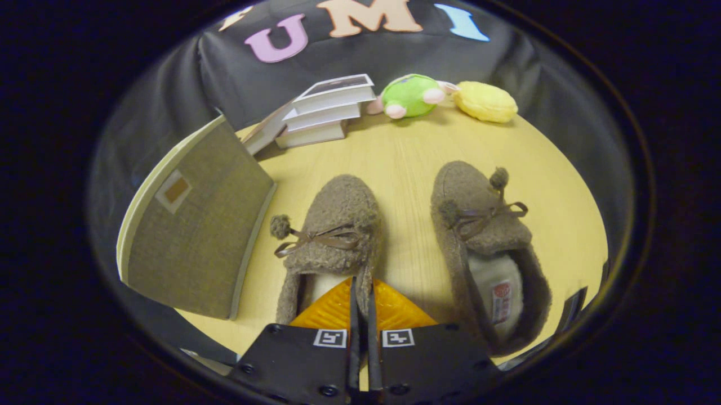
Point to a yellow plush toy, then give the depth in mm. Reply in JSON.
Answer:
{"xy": [485, 102], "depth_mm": 284}

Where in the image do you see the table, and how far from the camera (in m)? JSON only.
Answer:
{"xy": [405, 152], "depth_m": 0.300}

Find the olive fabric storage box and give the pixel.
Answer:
(197, 236)

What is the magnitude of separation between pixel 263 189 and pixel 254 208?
0.045 metres

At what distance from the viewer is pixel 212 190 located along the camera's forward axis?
16.8 cm

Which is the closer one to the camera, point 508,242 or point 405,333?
point 405,333

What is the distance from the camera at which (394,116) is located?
328 millimetres

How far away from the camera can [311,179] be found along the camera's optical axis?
30.1 centimetres

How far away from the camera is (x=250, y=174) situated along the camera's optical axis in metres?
0.244

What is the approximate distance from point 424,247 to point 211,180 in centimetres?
27.4

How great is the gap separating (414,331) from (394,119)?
43.7 centimetres

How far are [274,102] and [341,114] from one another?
0.592m

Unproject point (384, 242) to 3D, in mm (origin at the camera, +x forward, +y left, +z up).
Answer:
(211, -23, -44)

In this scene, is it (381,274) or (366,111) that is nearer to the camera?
(381,274)

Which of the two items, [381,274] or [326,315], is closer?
[326,315]

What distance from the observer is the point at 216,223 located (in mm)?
175

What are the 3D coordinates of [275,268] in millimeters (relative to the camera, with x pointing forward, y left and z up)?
(211, 116, -87)

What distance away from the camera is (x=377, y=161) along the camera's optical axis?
0.298 metres

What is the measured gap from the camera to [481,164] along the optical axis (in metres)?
0.255

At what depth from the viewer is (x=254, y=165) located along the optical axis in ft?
0.823

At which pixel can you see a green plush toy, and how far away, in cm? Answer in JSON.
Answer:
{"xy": [411, 95], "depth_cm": 29.8}
